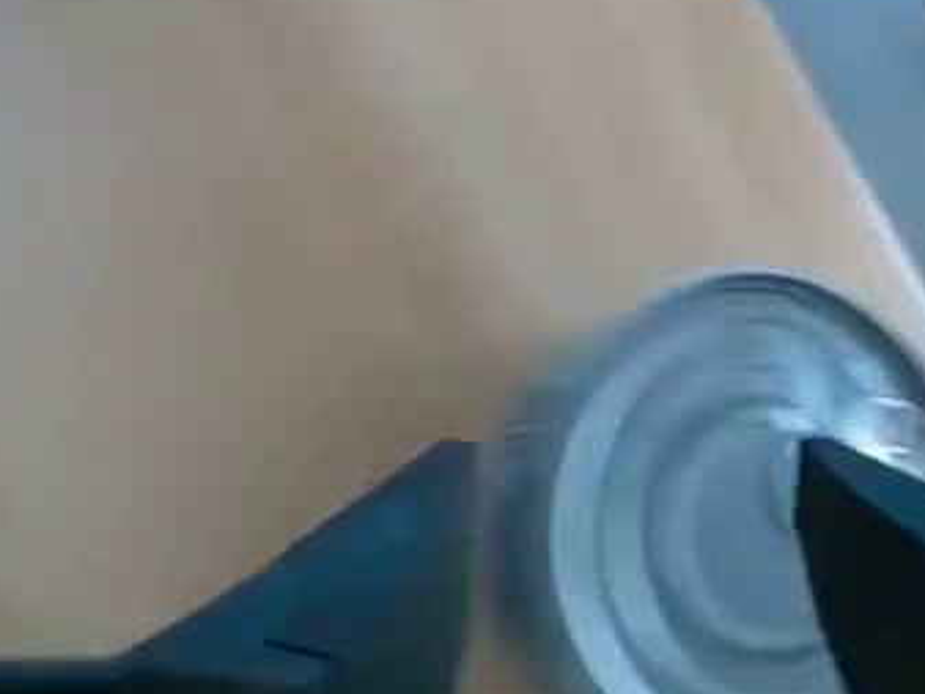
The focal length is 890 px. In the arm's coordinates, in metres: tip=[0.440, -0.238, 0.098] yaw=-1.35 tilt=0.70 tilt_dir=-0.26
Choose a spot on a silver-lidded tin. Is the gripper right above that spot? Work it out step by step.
Silver-lidded tin: pixel (649, 571)
Going straight down, the gripper lands at: (582, 486)
Error right in the image: about 0.011 m
Error up in the image: about -0.013 m
Image right, in the arm's axes = (cos(yaw), sin(yaw)) = (cos(-1.35), sin(-1.35)) = (0.219, -0.976)
Image up, in the arm's axes = (-sin(yaw), cos(yaw)) = (0.976, 0.219)
Move = error right * image right + error up * image up = 0.011 * (0.219, -0.976) + (-0.013) * (0.976, 0.219) = (-0.010, -0.014) m
New position = tip + move = (0.440, -0.238) + (-0.010, -0.014) = (0.430, -0.252) m
Distance to move = sqrt((-0.010)^2 + (-0.014)^2) = 0.017 m
Lined up (within 0.02 m)? 0.017 < 0.02, so yes
